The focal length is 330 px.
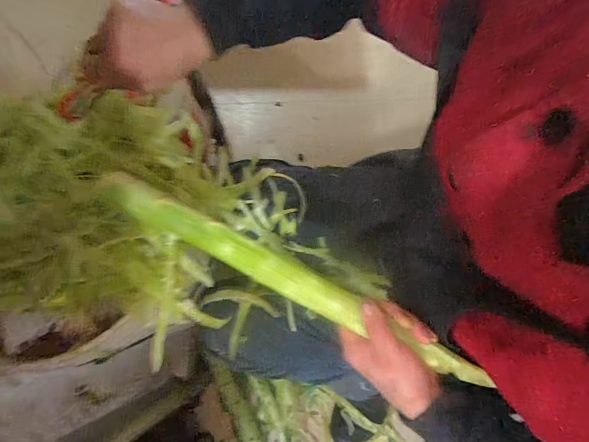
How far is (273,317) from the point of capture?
46.1 centimetres

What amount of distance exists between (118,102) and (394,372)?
0.401 m

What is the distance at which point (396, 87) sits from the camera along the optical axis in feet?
3.434

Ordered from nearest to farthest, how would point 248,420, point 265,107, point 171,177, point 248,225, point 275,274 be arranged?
point 275,274, point 171,177, point 248,225, point 248,420, point 265,107

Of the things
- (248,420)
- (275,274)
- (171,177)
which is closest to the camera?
(275,274)

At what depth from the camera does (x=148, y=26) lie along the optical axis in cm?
31.6

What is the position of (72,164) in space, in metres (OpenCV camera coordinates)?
(-0.247, -0.063, 0.363)

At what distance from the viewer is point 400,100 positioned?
104.6 cm

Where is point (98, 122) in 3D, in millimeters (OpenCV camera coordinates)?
(-221, -111, 368)

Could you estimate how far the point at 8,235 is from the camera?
0.369m

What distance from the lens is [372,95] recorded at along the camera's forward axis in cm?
105.0

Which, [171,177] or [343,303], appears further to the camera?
[171,177]

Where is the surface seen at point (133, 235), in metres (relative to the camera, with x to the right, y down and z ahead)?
(-0.169, 0.016, 0.343)

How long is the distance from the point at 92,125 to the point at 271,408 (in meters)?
0.668

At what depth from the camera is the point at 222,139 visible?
0.949m

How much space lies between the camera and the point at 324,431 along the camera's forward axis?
0.762m

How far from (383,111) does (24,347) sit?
1.027 m

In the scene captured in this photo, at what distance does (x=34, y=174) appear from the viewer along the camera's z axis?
0.368 meters

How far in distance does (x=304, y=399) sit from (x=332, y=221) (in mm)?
503

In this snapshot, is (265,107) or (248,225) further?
(265,107)

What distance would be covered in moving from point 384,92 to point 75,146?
0.932 metres

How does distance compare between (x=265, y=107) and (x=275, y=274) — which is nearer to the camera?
(x=275, y=274)

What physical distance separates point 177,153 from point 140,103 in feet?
0.226
